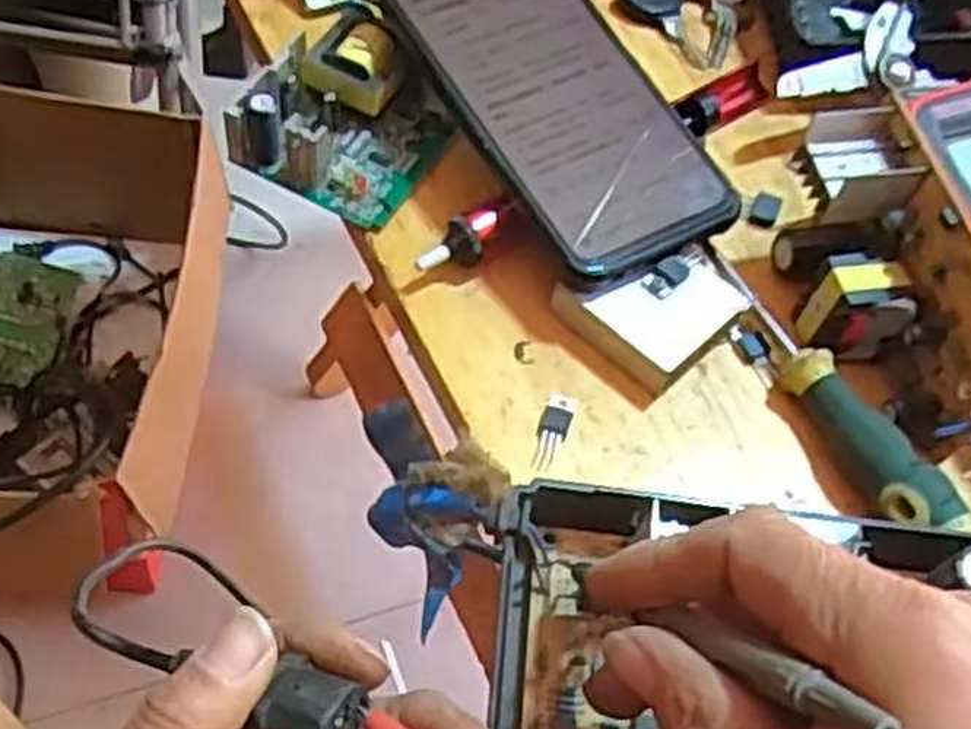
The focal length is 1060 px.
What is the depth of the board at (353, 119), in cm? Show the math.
Opposite edges: (378, 14), (250, 172)
Real size: about 8.0 cm
Size in the image = sqrt((378 - 250)^2 + (172 - 14)^2) = 203 px
Depth = focal length * real size / size in the image = 1060 * 8.0 / 203 = 41.8 cm
